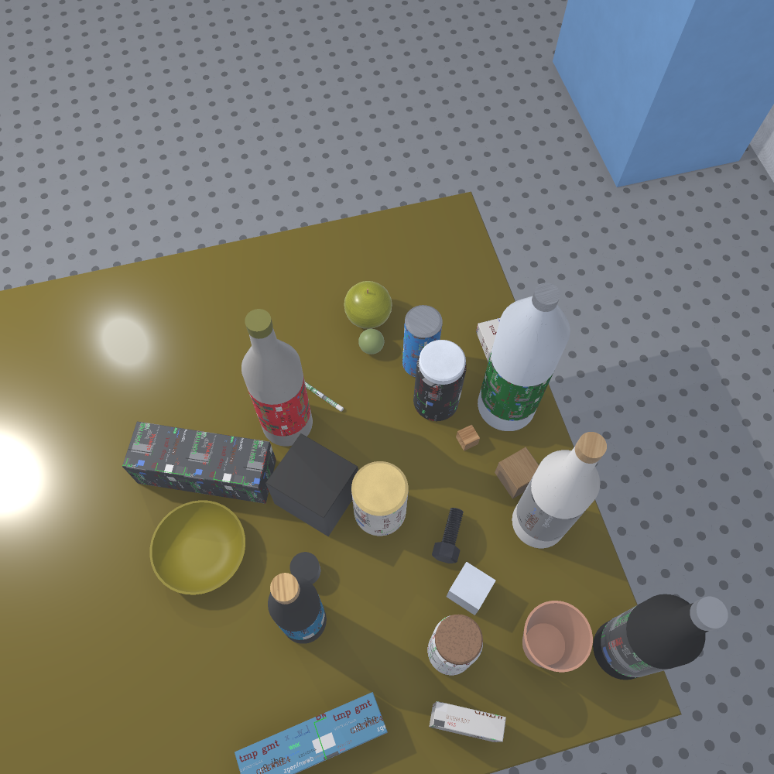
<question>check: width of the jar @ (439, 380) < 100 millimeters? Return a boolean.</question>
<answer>true</answer>
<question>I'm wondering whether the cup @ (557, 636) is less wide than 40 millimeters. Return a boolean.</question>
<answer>false</answer>
